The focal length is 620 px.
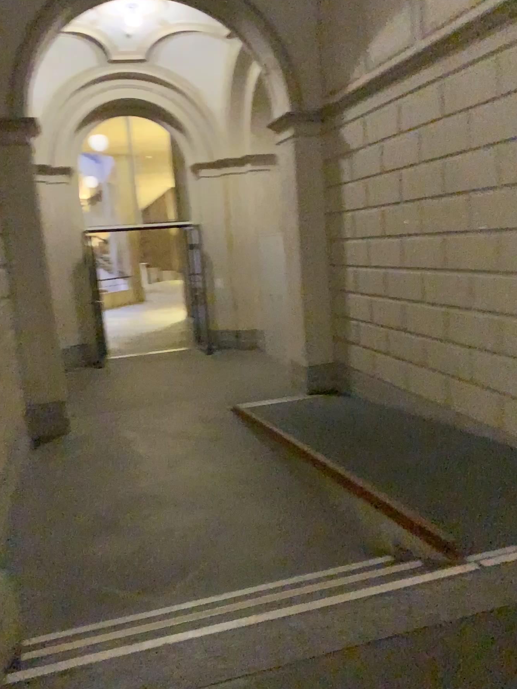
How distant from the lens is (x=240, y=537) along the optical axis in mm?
3856

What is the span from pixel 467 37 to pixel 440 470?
9.60 feet

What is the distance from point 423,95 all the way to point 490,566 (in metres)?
3.61

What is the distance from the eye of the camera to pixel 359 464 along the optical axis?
13.5ft

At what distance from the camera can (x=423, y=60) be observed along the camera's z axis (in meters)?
4.72

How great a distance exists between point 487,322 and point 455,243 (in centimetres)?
66

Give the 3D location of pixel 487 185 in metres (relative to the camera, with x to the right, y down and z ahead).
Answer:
(1.56, -1.08, 4.20)

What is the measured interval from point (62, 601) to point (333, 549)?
4.93 feet

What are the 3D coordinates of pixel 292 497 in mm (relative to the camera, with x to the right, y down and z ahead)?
(240, 1078, 4386)

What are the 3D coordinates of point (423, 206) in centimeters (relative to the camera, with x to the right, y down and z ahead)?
(133, -112, 497)

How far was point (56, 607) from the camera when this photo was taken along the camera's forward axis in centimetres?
323

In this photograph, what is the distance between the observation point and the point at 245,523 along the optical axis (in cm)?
405

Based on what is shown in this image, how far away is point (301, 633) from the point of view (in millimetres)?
2239

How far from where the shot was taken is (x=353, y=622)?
229 centimetres

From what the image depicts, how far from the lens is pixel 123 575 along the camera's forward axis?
349 centimetres

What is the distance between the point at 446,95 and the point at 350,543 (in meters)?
3.21

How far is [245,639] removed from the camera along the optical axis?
2.22m

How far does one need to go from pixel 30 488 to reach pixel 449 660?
3.67m
